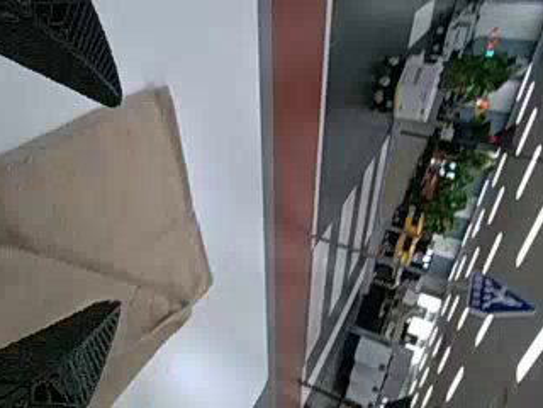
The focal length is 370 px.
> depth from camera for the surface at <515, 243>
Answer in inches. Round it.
262
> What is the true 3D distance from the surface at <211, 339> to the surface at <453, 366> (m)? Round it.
8.23
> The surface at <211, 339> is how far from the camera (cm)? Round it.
65
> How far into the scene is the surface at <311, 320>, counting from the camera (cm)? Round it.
489
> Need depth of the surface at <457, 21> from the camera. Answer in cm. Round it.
856
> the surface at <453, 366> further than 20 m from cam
No
